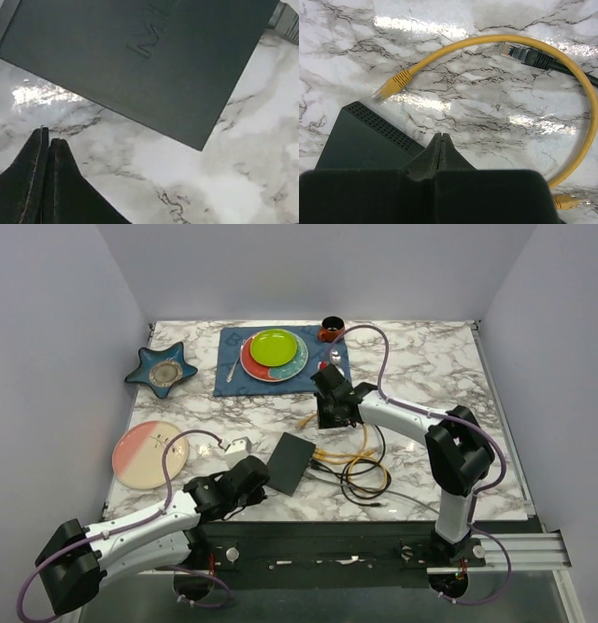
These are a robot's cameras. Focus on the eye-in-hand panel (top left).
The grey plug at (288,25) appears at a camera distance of 21 cm.
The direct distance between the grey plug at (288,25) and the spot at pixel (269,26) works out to 1 cm.
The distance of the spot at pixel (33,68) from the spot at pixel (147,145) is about 8 cm.
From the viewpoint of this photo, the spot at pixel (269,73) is 24 cm away.
